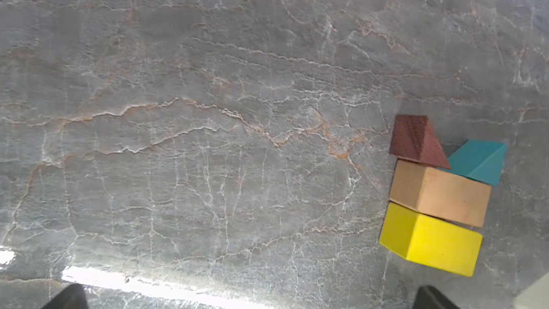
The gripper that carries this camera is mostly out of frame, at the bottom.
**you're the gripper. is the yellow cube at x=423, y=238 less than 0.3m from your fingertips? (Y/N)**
Y.

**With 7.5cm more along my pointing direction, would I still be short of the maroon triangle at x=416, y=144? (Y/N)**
Y.

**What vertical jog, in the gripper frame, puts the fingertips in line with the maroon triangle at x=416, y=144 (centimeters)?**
3.0cm down.

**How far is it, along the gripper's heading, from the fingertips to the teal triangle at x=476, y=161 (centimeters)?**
~13.8cm.

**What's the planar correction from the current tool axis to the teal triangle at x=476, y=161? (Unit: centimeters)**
16.5cm to the right / 4.9cm down.

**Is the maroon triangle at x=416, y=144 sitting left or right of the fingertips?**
Right.

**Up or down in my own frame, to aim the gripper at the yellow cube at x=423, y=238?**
Down.

